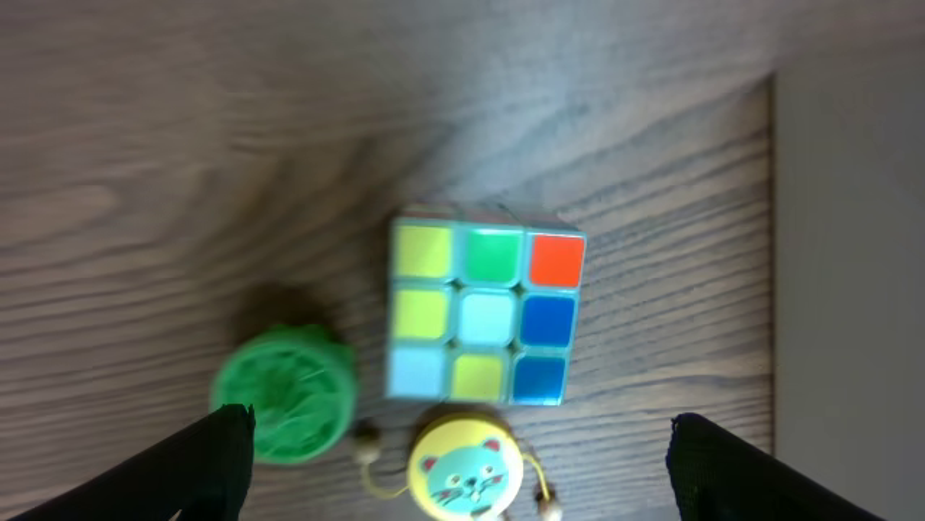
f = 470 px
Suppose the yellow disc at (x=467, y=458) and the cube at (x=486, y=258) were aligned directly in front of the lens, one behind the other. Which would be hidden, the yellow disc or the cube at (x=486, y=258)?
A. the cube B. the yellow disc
B. the yellow disc
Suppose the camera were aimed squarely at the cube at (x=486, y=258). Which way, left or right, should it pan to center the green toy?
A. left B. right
A. left
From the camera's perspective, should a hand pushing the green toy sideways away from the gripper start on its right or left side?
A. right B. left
A. right
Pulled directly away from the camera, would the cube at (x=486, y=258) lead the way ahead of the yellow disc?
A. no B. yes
A. no
